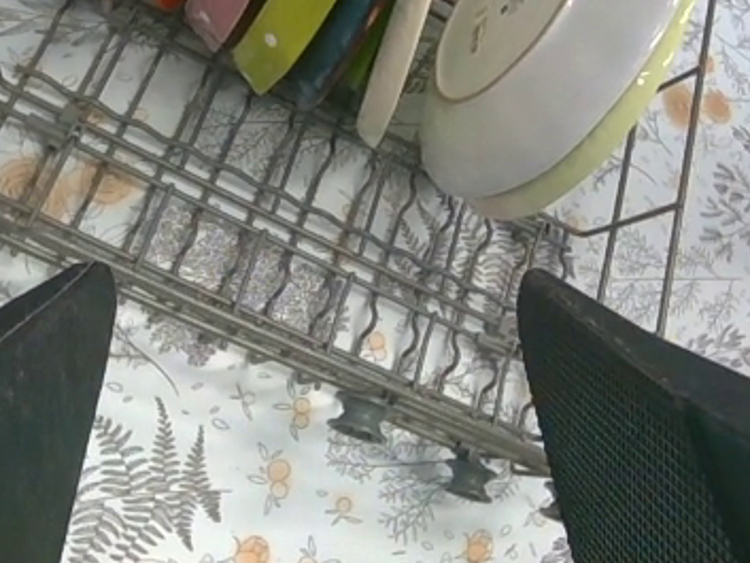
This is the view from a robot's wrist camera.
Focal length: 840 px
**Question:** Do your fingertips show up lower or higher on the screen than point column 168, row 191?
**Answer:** Lower.

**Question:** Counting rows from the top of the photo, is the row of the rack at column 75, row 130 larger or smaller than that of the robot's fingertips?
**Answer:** Smaller.

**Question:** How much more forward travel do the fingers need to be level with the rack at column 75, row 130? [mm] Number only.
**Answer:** 228

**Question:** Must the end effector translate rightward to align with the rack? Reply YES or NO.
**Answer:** NO.

